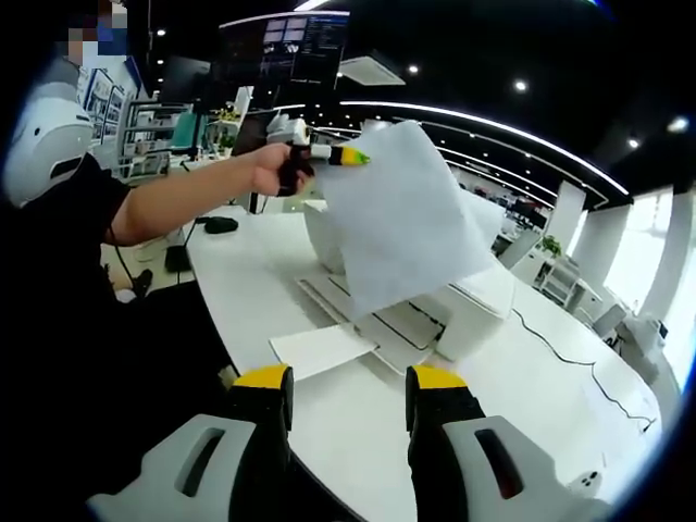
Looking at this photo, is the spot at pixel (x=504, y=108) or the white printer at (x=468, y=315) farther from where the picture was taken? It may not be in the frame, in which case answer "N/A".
spot at pixel (x=504, y=108)
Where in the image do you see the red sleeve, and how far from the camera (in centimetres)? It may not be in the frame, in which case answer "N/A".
N/A
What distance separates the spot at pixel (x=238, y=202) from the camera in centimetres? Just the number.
100.3
